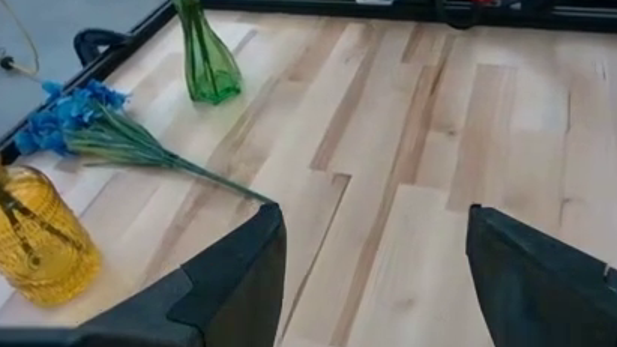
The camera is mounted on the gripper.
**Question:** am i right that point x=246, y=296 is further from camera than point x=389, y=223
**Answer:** no

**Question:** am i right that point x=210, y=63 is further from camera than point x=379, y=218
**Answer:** yes

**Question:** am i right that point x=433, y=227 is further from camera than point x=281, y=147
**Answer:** no

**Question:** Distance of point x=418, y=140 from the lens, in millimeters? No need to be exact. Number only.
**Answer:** 460

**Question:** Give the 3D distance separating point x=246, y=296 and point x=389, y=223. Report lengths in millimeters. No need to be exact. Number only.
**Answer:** 332

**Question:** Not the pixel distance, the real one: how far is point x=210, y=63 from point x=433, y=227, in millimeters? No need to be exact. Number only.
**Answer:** 300

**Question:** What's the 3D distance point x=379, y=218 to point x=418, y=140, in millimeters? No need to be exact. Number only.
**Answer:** 100

